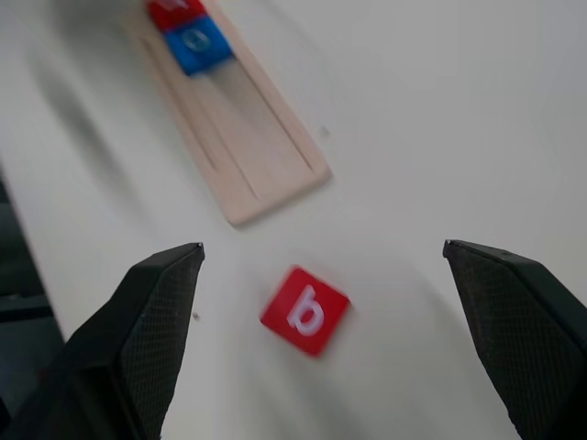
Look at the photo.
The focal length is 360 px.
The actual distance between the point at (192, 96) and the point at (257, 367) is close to 150 millimetres.
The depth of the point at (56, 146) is 203 millimetres.
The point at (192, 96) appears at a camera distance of 206 millimetres.
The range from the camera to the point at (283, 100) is 209 millimetres.
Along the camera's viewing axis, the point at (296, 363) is 167 millimetres out.
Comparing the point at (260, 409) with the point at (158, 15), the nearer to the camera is the point at (260, 409).
